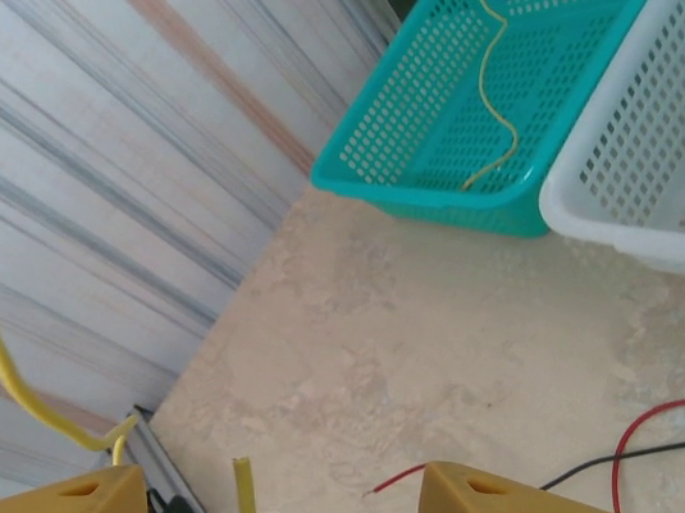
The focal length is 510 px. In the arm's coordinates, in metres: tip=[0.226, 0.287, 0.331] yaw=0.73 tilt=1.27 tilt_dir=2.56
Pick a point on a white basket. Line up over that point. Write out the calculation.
White basket: pixel (616, 191)
Going straight down, the gripper lands: below the image
Error right in the image: about 0.101 m
Error up in the image: about 0.263 m
Image right, in the arm's axes = (cos(yaw), sin(yaw)) = (cos(0.73), sin(0.73)) = (0.745, 0.667)
Image up, in the arm's axes = (-sin(yaw), cos(yaw)) = (-0.667, 0.745)
Move = error right * image right + error up * image up = 0.101 * (0.745, 0.667) + 0.263 * (-0.667, 0.745) = (-0.100, 0.263) m
Target = tip + move = (0.226, 0.287) + (-0.100, 0.263) = (0.126, 0.550) m
Length of the move = sqrt((-0.100)^2 + 0.263^2) = 0.281 m
Lined up before moving (within 0.02 m)? 0.281 >= 0.02, so no
